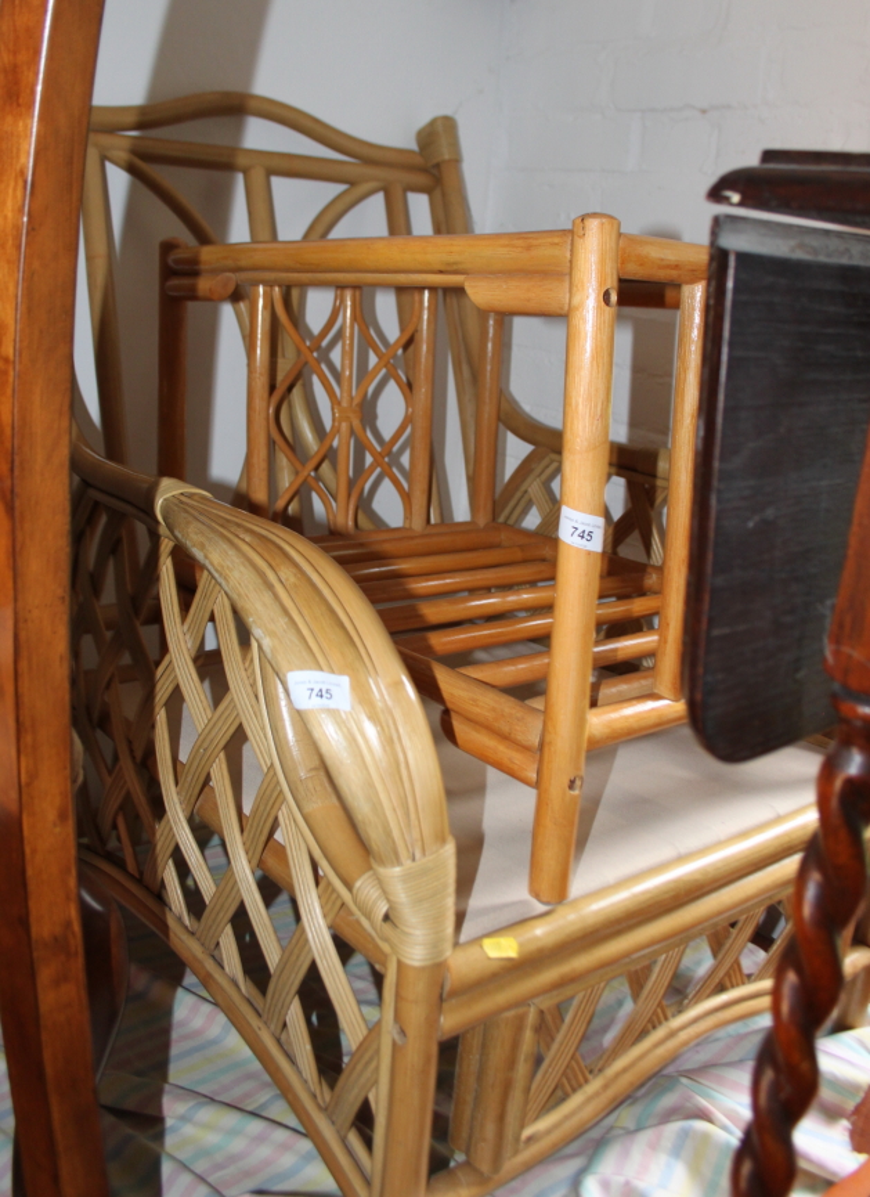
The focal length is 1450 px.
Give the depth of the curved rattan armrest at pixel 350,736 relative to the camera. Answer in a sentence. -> The curved rattan armrest at pixel 350,736 sits 87.2 cm from the camera.
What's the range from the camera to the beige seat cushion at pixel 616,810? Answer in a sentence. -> The distance between the lens and the beige seat cushion at pixel 616,810 is 113.6 cm.
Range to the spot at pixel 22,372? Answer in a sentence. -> The image puts the spot at pixel 22,372 at a depth of 76.5 cm.
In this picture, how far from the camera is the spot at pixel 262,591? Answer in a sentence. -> Seen from the camera, the spot at pixel 262,591 lies at a depth of 91.5 cm.
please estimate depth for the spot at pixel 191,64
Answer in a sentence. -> The camera is separated from the spot at pixel 191,64 by 152.8 cm.
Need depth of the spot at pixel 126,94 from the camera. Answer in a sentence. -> The distance from the camera to the spot at pixel 126,94 is 148.6 cm.
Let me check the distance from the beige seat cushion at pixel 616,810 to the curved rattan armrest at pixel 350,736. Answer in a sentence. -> A straight line from the beige seat cushion at pixel 616,810 to the curved rattan armrest at pixel 350,736 would be 33.7 cm long.
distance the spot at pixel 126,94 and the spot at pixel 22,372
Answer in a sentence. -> The direct distance between the spot at pixel 126,94 and the spot at pixel 22,372 works out to 82.8 cm.
